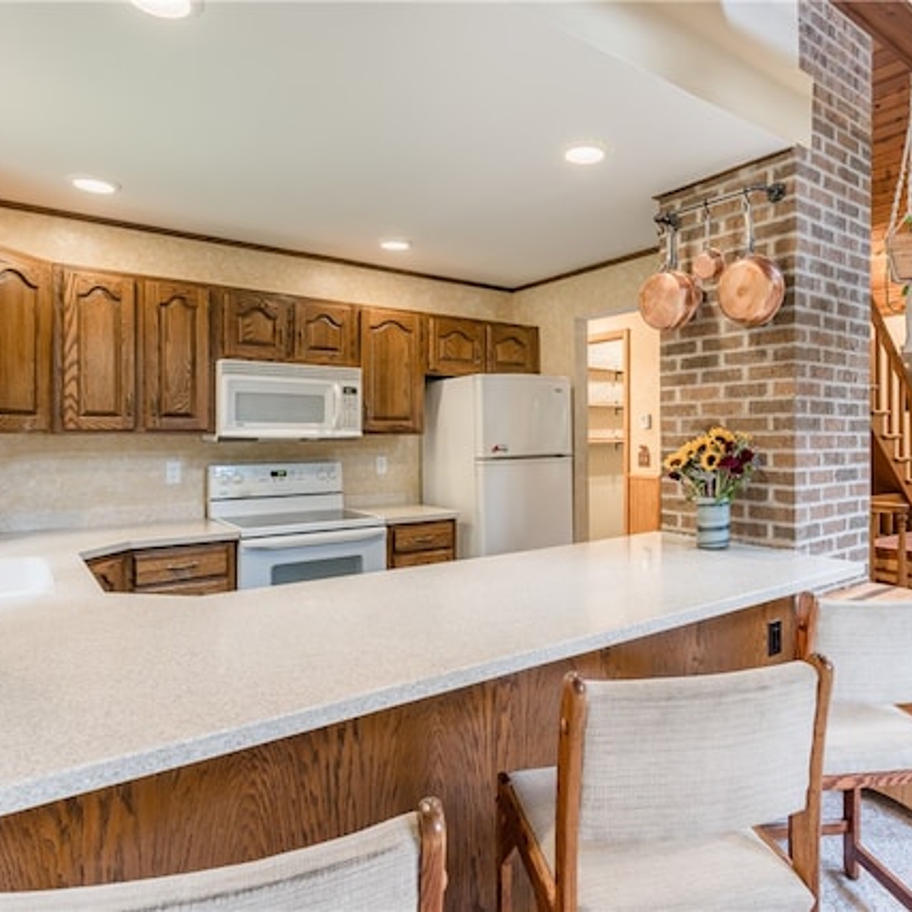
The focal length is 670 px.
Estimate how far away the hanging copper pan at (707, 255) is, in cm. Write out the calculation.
Opposite edges: (709, 206), (695, 280)
True size ≈ 28.5 cm
Size in the image = √((709 - 695)² + (280 - 206)²) = 75 px
Distance from the camera = focal length · true size / size in the image = 670 · 28.5 / 75 = 254.6 cm
